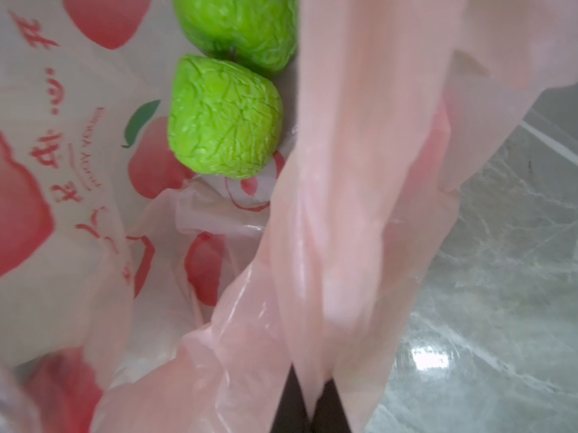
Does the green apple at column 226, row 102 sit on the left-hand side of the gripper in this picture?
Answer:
Yep
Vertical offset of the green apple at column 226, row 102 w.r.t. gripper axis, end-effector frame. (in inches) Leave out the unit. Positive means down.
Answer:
-2.8
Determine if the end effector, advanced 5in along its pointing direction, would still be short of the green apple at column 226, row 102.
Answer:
Nope
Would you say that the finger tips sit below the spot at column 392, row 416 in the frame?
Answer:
Nope
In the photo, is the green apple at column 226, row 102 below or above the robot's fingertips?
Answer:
Above
